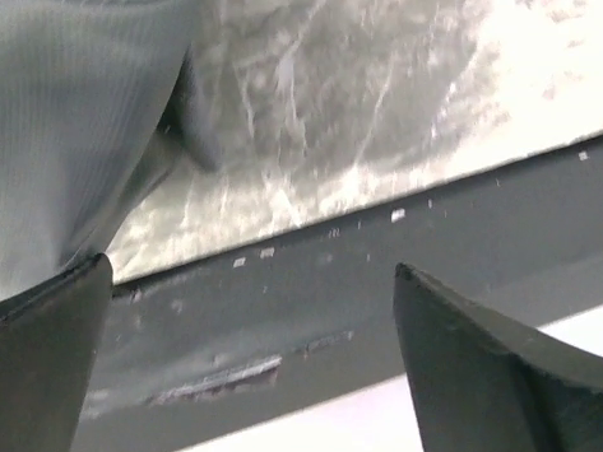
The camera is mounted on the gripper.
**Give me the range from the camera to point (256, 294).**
7.9 in

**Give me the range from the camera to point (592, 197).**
8.7 in

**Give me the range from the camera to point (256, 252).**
7.4 in

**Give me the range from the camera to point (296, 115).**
6.1 in

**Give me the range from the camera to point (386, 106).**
6.4 in

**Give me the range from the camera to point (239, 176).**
6.5 in

